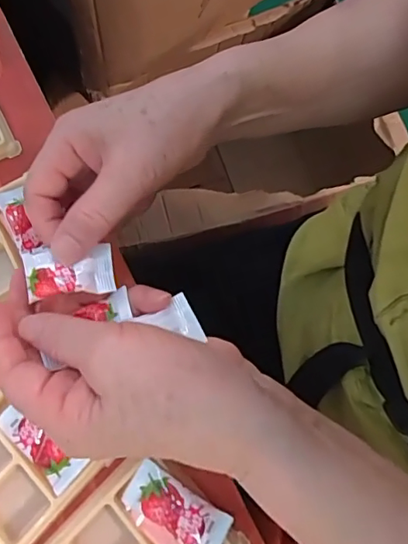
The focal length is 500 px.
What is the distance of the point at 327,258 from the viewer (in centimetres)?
43.1

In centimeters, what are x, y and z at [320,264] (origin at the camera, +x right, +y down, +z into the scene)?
(8.9, -1.2, 42.9)

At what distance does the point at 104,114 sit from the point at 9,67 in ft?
0.561

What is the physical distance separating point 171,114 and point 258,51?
8.4 centimetres

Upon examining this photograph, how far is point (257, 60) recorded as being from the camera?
0.928ft

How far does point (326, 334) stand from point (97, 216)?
20.4 centimetres

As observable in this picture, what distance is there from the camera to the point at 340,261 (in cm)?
42.0

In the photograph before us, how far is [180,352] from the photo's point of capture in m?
0.226

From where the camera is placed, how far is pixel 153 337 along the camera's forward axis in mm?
227

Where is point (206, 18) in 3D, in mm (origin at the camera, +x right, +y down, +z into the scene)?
(3, -378, 696)

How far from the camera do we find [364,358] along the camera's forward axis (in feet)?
1.179

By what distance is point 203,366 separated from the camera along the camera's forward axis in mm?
226

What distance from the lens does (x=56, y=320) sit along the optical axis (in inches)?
9.70

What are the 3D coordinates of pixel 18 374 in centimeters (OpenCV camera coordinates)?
(-8.9, 4.7, 23.8)

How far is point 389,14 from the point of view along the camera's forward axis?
0.331 m
